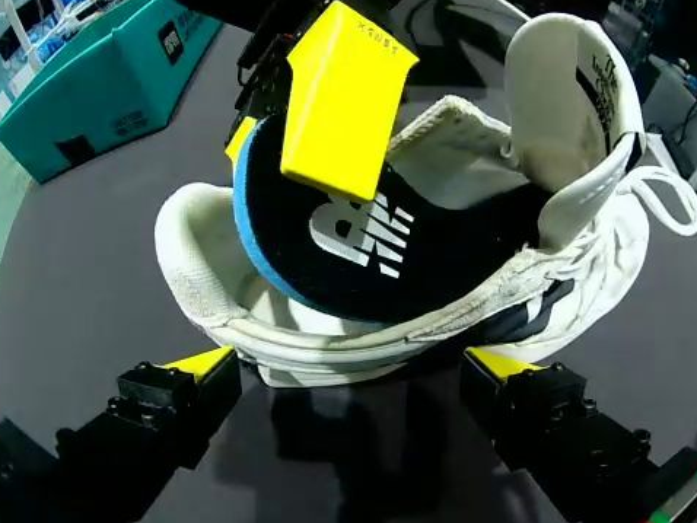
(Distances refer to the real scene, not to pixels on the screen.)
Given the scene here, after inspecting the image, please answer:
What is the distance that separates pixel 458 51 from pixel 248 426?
1.500ft

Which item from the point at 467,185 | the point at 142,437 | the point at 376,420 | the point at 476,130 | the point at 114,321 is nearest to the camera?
the point at 142,437

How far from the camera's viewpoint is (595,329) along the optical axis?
0.542 ft

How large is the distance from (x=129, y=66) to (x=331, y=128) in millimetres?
317

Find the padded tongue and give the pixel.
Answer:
(586, 85)

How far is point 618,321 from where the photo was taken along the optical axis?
0.539 feet

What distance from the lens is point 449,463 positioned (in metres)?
0.15

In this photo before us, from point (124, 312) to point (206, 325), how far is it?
0.571 ft

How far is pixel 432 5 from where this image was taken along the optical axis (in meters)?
0.41

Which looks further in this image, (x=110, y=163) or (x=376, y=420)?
(x=110, y=163)

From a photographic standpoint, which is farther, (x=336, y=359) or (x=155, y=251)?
(x=155, y=251)

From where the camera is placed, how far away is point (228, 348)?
101mm

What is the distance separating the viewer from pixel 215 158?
0.851 feet

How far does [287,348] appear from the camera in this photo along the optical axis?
97 mm

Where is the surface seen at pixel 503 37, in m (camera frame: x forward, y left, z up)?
(0.347, -0.244, 0.355)

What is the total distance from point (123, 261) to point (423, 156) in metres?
0.26

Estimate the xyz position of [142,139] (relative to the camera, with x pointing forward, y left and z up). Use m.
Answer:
(0.292, 0.253, 0.143)

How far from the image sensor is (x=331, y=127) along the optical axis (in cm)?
6.2
